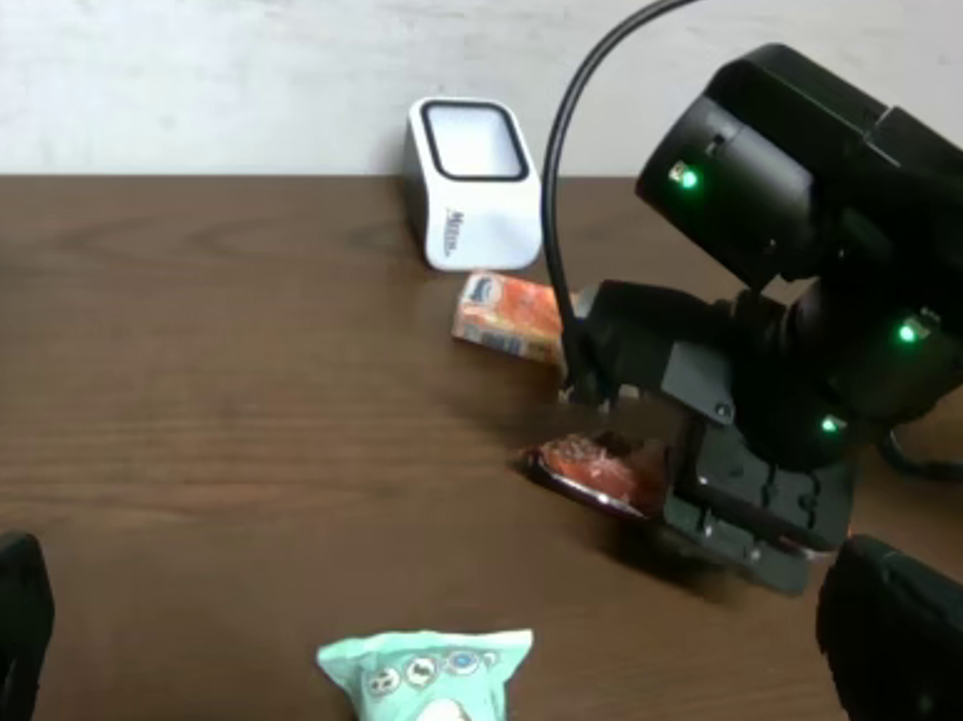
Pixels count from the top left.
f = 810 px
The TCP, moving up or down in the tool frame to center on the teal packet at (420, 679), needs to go 19 cm down.
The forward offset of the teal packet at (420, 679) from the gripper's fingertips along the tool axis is 14 cm.
